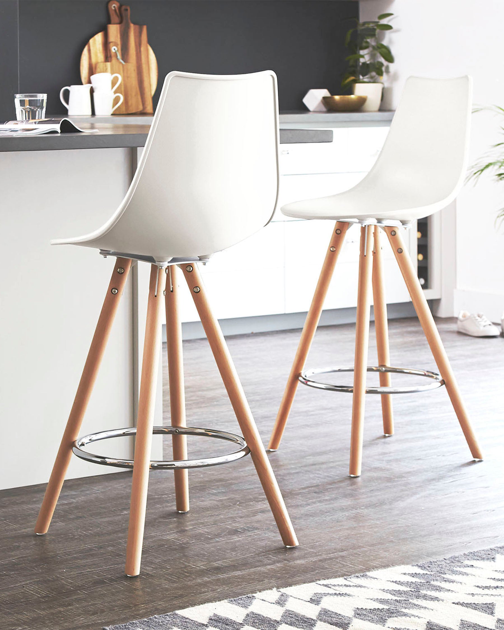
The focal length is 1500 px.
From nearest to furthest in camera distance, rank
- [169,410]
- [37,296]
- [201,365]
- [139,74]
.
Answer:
[37,296] → [169,410] → [201,365] → [139,74]

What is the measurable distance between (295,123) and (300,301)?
0.91 meters

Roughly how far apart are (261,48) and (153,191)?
576 centimetres

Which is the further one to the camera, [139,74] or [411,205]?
[139,74]

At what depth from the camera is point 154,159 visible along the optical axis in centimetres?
295

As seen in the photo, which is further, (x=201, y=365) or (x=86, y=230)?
(x=201, y=365)

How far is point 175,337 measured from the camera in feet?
11.7

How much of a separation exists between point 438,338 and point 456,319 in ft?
12.7

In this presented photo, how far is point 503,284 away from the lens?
7.87 m

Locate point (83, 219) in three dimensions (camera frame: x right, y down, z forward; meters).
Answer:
(-0.45, -0.26, 4.04)

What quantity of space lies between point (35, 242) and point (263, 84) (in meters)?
1.10

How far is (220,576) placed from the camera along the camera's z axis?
3149 millimetres

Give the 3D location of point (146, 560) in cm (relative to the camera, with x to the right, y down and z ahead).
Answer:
(-23, 54, 330)

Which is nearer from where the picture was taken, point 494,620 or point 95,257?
point 494,620

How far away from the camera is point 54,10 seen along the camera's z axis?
7.69 m

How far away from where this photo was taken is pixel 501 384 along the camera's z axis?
5.92m

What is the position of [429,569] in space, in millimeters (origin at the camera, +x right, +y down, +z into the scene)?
(373, 535, 3161)

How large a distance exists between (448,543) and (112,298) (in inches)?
37.2

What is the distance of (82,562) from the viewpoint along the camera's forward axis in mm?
3281

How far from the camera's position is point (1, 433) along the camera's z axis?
13.1 feet

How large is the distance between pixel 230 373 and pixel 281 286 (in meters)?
4.31

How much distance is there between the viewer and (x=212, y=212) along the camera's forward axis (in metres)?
3.09

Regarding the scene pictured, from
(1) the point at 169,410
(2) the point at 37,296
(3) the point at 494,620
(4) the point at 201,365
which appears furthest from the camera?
(4) the point at 201,365
